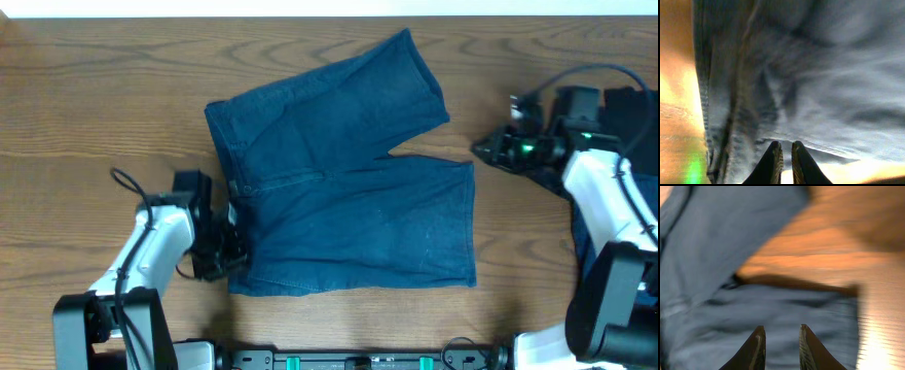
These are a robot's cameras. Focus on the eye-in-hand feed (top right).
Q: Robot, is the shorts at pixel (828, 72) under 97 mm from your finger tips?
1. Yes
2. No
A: 1
